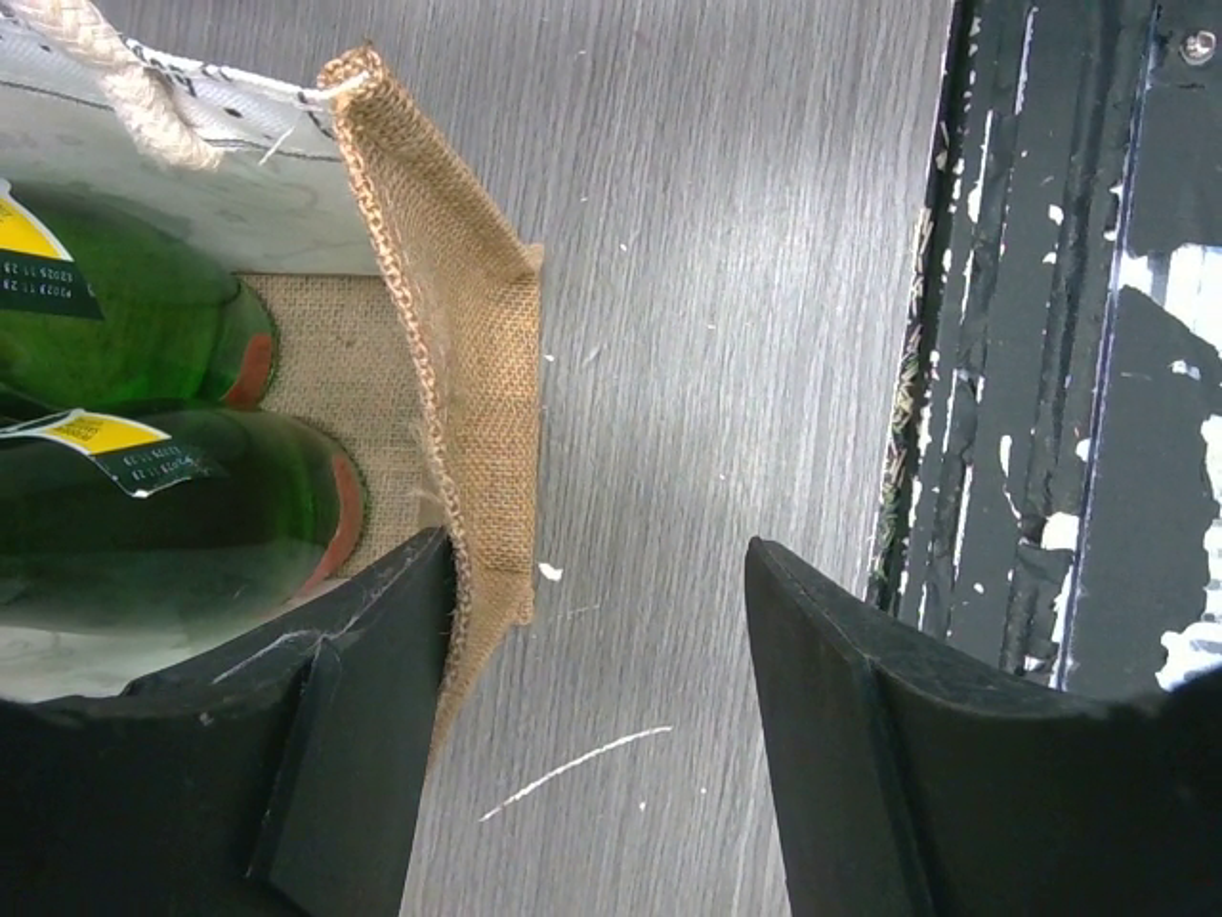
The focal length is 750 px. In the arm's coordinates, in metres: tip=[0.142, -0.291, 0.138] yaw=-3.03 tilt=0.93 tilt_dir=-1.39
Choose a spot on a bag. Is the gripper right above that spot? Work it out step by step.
Bag: pixel (379, 170)
Spot straight below the gripper: (634, 521)
Gap right in the picture: about -0.040 m
Gap up in the picture: about 0.070 m
Picture right, in the arm's axes = (cos(yaw), sin(yaw)) = (cos(-3.03), sin(-3.03)) = (-0.994, -0.111)
Picture up, in the arm's axes = (-sin(yaw), cos(yaw)) = (0.111, -0.994)
Move = gap right * picture right + gap up * picture up = -0.040 * (-0.994, -0.111) + 0.070 * (0.111, -0.994) = (0.048, -0.065) m
New position = tip + move = (0.142, -0.291) + (0.048, -0.065) = (0.190, -0.356) m
Length of the move = sqrt(0.048^2 + (-0.065)^2) = 0.081 m
Lined up (within 0.02 m)? 0.081 >= 0.02, so no
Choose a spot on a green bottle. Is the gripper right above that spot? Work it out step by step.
Green bottle: pixel (155, 514)
Spot straight below the gripper: (634, 521)
Gap right in the picture: about -0.106 m
Gap up in the picture: about 0.004 m
Picture right, in the arm's axes = (cos(yaw), sin(yaw)) = (cos(-3.03), sin(-3.03)) = (-0.994, -0.111)
Picture up, in the arm's axes = (-sin(yaw), cos(yaw)) = (0.111, -0.994)
Move = gap right * picture right + gap up * picture up = -0.106 * (-0.994, -0.111) + 0.004 * (0.111, -0.994) = (0.106, 0.008) m
New position = tip + move = (0.142, -0.291) + (0.106, 0.008) = (0.248, -0.283) m
Length of the move = sqrt(0.106^2 + 0.008^2) = 0.106 m
Lined up (within 0.02 m)? 0.106 >= 0.02, so no
